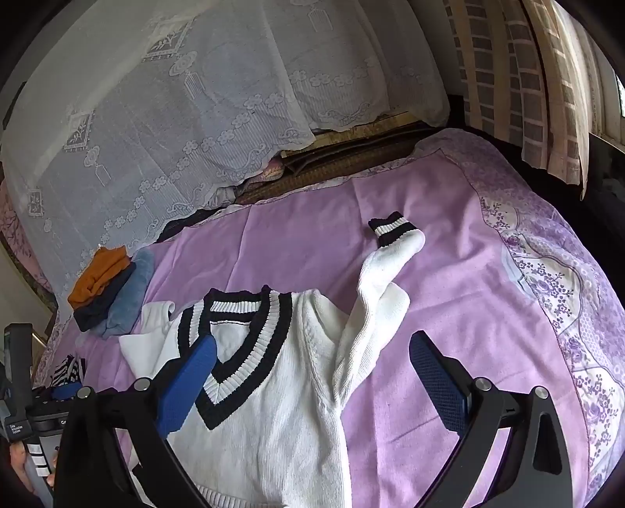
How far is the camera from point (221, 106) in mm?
502

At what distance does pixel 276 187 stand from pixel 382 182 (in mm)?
326

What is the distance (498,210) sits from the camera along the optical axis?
0.319 m

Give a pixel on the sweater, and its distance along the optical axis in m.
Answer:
(274,391), 0.245 m

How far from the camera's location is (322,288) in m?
0.356

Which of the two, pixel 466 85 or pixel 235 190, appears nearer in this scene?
pixel 466 85

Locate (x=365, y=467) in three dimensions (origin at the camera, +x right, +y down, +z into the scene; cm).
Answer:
(4.7, 18.5, 16.0)

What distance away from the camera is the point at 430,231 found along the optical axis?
354 millimetres

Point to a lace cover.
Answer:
(176, 117)

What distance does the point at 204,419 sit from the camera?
9.32 inches

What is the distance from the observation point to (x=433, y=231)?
35.1 cm

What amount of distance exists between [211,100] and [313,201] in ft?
1.352

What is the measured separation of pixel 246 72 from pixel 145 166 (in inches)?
16.81

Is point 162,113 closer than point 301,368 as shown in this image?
No

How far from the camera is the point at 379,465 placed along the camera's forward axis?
0.156 metres

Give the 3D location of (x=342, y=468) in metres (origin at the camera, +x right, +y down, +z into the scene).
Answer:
(0.025, 0.183, 0.161)

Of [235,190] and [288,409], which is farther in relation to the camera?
[235,190]

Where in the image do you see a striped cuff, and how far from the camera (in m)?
[391,229], 0.369 m

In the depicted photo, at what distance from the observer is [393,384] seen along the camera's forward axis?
216 millimetres

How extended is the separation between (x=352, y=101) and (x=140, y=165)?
0.671 metres
